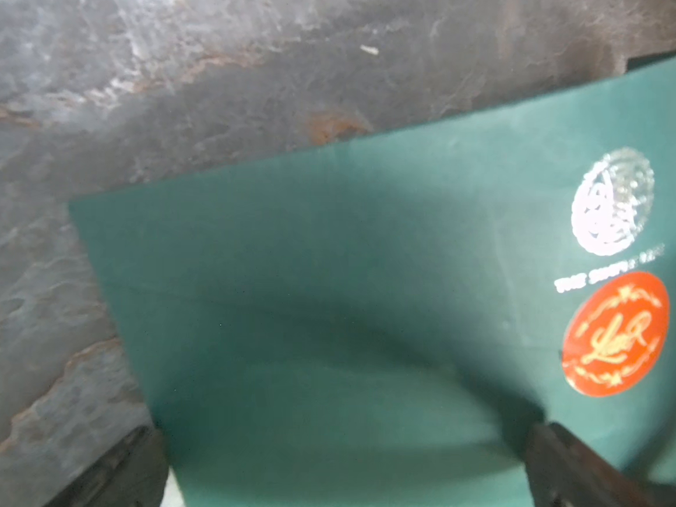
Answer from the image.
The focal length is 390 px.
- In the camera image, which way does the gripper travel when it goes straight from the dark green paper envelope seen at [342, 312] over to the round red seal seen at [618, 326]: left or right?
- Right.
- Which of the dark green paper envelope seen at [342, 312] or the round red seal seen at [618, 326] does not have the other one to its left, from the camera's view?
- The dark green paper envelope.
